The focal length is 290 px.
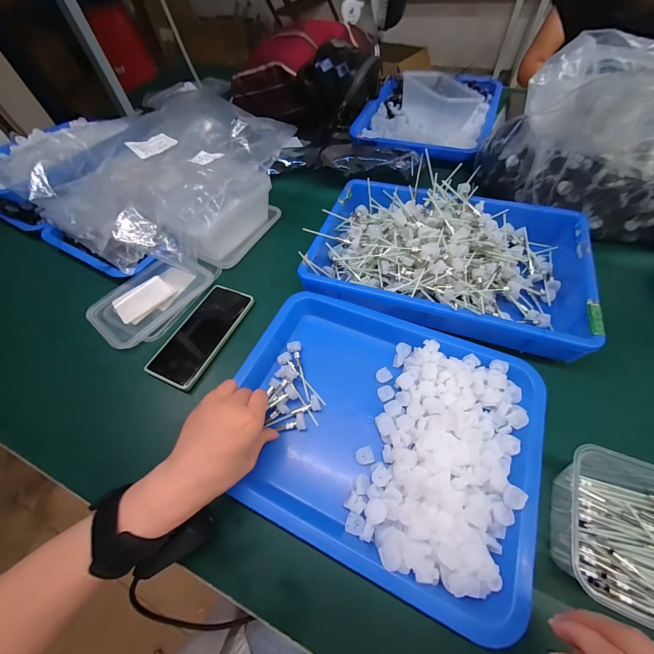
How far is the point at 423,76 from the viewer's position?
65.2cm

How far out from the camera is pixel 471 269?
1.327ft

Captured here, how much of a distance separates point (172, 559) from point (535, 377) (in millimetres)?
410

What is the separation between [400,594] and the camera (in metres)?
0.235

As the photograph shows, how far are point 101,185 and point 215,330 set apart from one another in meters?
0.269

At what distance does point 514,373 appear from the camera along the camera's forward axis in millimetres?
337

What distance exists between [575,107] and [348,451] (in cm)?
52.3

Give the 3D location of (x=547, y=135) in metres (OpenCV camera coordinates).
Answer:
(0.313, -0.272, 0.412)

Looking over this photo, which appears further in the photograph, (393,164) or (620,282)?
(393,164)

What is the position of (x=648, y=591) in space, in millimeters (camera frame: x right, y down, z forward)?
(258, 212, 233)

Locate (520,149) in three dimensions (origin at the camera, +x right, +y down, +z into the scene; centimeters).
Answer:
(31.7, -29.1, 47.5)

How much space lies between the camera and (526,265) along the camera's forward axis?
1.441 ft

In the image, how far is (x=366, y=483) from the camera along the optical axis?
0.299 metres

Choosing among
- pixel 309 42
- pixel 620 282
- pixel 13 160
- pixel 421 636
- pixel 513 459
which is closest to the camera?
pixel 421 636

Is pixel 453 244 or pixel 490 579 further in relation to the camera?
pixel 453 244

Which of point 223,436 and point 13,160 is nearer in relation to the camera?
point 223,436

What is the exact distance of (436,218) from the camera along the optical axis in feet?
1.336

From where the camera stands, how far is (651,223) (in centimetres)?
42.5

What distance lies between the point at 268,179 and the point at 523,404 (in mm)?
484

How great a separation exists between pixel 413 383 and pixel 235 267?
0.345 metres

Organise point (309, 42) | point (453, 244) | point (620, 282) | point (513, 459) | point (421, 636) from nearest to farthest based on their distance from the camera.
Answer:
point (421, 636) < point (513, 459) < point (453, 244) < point (620, 282) < point (309, 42)

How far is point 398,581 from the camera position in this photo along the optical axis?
0.240 m

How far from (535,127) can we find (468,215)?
6.26 inches
